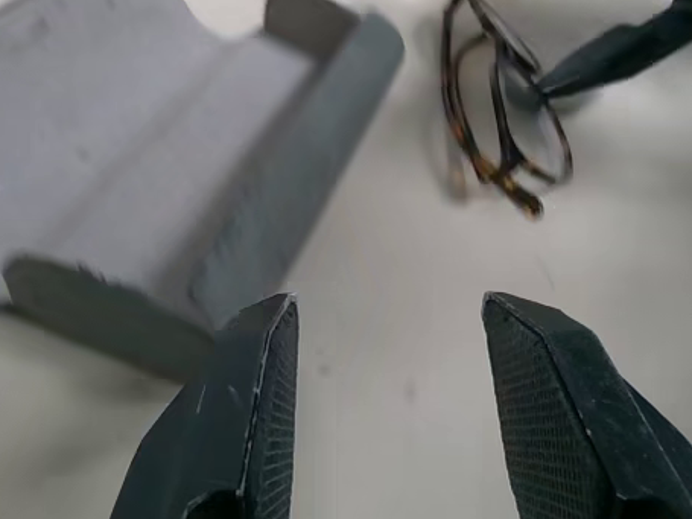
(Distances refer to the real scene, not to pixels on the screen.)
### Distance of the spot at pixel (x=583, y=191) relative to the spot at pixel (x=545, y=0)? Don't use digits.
Fourteen centimetres.

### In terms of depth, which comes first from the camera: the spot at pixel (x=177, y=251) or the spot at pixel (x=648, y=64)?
The spot at pixel (x=177, y=251).

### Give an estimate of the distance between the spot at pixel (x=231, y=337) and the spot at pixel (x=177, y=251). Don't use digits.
Ten centimetres.

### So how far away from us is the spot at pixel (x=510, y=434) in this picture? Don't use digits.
Nine centimetres.

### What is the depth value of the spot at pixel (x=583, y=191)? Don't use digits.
Twenty-two centimetres.

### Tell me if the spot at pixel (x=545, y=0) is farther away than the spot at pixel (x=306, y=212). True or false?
True.

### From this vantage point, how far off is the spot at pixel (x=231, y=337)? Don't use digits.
Eight centimetres.

